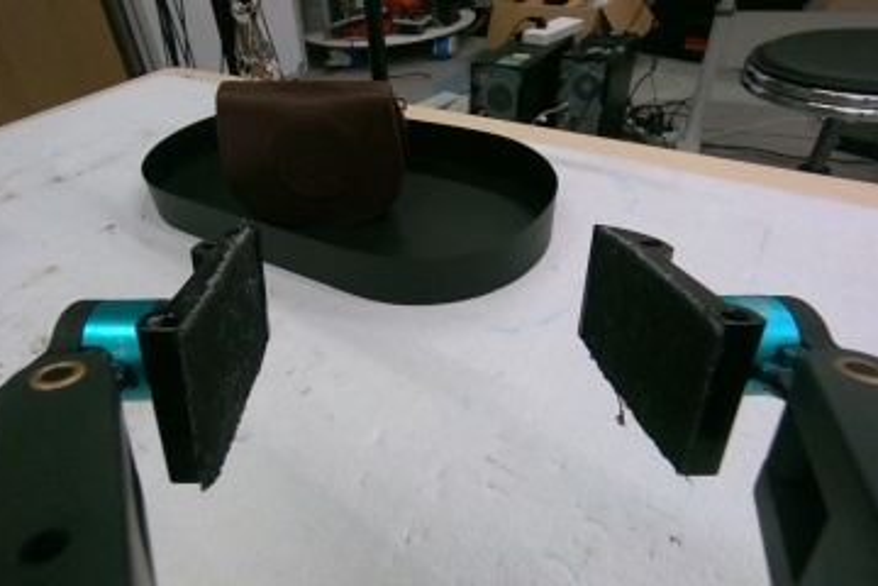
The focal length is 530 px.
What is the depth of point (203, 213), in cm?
32.2
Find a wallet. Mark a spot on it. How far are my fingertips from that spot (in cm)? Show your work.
Where the fingertips would meet: at (423, 333), depth ~ 11.2 cm
Wallet: at (313, 135), depth ~ 29.5 cm
Forward = object depth - fingertip depth = 29.5 - 11.2 = 18.3 cm
Right of the fingertips ~ -4.7 cm
Down from the fingertips ~ -9.7 cm
Total distance = sqrt(forward**2 + right**2 + down**2) = sqrt(18.3**2 + (-4.7)**2 + (-9.7)**2) = 21.2 cm
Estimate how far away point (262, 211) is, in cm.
33.3
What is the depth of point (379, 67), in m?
0.354
